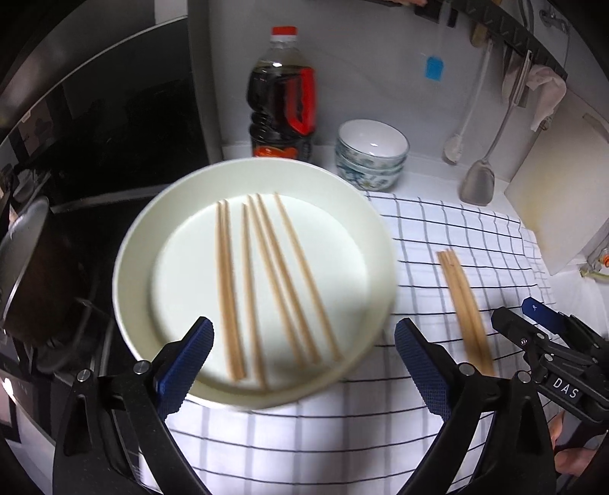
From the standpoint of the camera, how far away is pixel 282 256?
271 millimetres

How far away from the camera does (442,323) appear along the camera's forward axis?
10.13 inches

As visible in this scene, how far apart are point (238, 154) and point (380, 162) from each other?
10.30 inches

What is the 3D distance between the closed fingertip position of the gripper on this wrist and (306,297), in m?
0.114

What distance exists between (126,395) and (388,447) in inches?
9.65

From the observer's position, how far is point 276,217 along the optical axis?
0.304 meters

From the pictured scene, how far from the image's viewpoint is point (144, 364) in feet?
0.213

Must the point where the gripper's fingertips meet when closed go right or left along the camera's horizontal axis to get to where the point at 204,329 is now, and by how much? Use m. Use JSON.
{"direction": "left", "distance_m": 0.047}

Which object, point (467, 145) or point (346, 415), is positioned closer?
point (346, 415)

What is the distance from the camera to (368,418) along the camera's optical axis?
191mm

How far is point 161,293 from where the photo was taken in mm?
233

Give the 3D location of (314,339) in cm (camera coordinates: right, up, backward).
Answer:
(1.0, -8.2, -21.9)

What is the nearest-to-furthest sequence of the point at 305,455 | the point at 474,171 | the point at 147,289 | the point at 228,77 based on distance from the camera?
1. the point at 305,455
2. the point at 147,289
3. the point at 228,77
4. the point at 474,171

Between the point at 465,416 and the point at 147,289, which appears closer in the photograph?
the point at 465,416

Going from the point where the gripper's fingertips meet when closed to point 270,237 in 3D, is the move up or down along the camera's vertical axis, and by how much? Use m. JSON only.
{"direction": "up", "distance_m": 0.056}

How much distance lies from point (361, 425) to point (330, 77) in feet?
1.568

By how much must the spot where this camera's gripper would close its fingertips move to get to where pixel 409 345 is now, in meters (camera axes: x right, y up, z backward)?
(0.048, -0.007, 0.037)

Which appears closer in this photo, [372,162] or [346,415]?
[346,415]

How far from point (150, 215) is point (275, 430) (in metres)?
0.276

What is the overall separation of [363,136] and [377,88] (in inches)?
3.83

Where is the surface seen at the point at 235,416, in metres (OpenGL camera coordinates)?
(-0.068, -0.160, -0.185)

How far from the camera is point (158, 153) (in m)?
0.310

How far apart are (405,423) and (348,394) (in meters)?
0.077

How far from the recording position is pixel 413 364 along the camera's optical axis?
0.087 meters

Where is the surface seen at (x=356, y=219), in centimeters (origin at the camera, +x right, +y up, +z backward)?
(6.3, 4.2, -27.7)

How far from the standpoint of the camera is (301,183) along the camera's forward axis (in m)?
0.306

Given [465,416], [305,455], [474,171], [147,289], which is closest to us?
[465,416]
